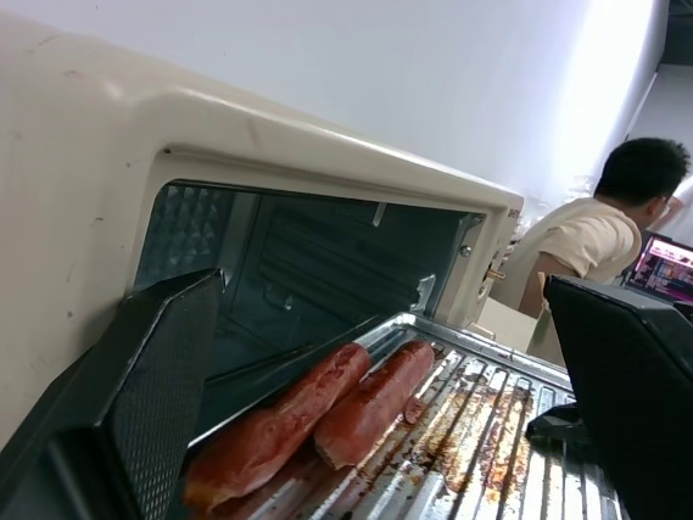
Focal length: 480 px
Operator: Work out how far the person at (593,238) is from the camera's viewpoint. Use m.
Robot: about 1.090 meters
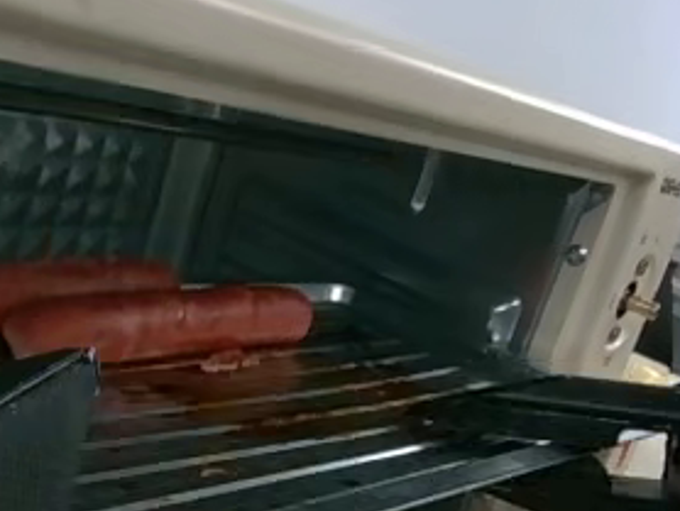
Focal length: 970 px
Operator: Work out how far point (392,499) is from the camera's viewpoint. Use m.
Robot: about 0.226 meters
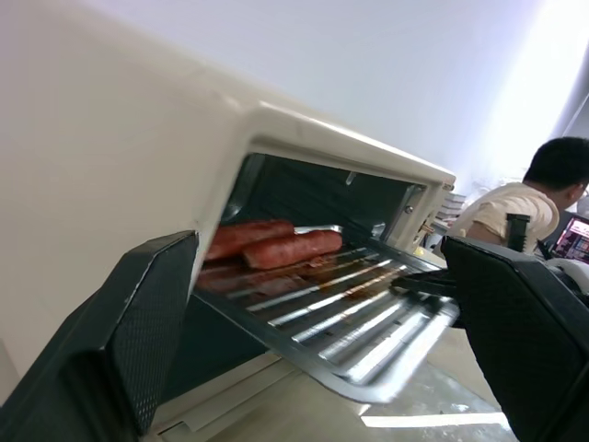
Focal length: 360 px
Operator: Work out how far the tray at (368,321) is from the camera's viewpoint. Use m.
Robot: about 0.211 meters
